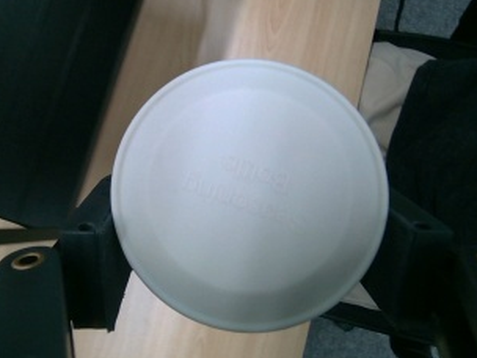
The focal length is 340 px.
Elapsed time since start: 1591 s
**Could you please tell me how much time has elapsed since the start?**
1591 s

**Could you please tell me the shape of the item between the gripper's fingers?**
It is round, like a disc.

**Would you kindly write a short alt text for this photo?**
A pale round object with faint raised lettering sits between two dark gripper fingers above a wooden surface.

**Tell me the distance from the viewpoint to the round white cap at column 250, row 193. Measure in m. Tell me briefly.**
0.082 metres, roughly.

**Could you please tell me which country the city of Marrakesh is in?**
Morocco

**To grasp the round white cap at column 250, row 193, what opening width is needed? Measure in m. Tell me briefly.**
I'd put it at 0.064 metres.

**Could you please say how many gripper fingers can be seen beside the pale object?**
There are two gripper fingers, one on each side.

